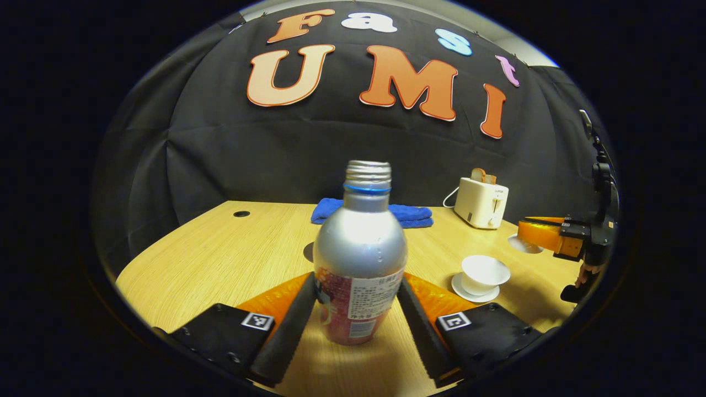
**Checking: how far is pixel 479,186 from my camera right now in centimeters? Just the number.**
39.4

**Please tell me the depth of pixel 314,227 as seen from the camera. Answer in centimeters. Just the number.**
37.5

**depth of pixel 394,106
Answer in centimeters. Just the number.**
41.4

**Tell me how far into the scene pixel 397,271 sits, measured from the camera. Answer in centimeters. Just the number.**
9.4

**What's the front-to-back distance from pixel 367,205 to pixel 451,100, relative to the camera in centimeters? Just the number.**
31.9

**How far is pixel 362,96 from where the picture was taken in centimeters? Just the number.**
39.4

